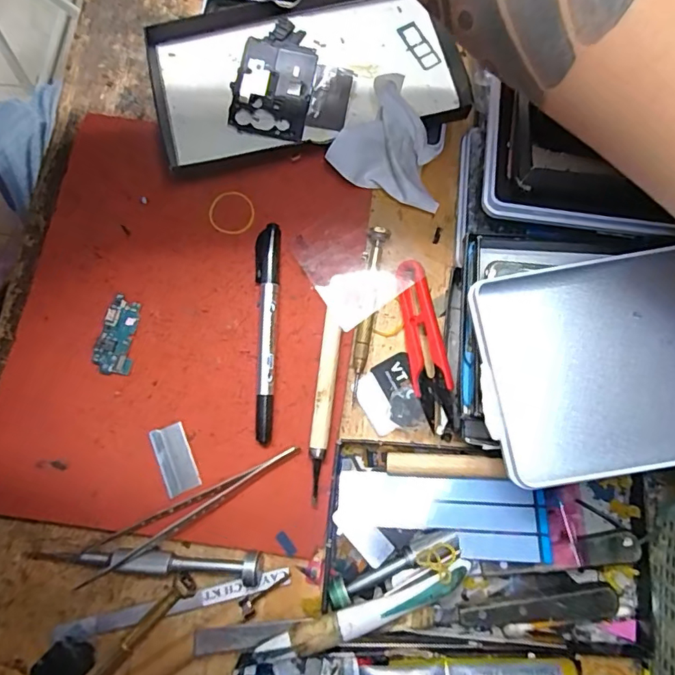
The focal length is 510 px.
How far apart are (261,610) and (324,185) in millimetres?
251

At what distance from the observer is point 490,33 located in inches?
6.75

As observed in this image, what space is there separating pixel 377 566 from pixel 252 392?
11.7 centimetres

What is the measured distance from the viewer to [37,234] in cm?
32.6

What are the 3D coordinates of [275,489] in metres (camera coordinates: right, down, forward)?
(-0.034, 0.084, 0.298)

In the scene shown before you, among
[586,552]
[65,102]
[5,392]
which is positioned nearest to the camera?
[586,552]

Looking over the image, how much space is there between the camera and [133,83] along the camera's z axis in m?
0.343

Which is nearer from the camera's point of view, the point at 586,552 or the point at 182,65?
the point at 586,552

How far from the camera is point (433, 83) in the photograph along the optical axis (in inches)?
12.80

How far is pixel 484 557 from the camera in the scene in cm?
27.6

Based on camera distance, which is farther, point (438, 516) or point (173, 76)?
point (173, 76)

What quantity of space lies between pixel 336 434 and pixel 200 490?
0.264 ft

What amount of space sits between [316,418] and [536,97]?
0.645 feet

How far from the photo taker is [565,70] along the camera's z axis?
0.163m

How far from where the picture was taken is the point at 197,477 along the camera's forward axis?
299 millimetres

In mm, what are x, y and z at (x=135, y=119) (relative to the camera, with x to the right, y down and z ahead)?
(-136, -149, 337)

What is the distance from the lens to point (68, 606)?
0.294 meters

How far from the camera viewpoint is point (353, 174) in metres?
0.315

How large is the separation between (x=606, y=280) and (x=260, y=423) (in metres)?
0.200

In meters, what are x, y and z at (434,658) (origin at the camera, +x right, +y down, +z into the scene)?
(0.050, 0.161, 0.275)

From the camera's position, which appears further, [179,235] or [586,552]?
[179,235]

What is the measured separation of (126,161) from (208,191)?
0.060m

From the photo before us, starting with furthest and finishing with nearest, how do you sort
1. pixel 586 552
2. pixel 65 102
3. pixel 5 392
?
pixel 65 102 → pixel 5 392 → pixel 586 552
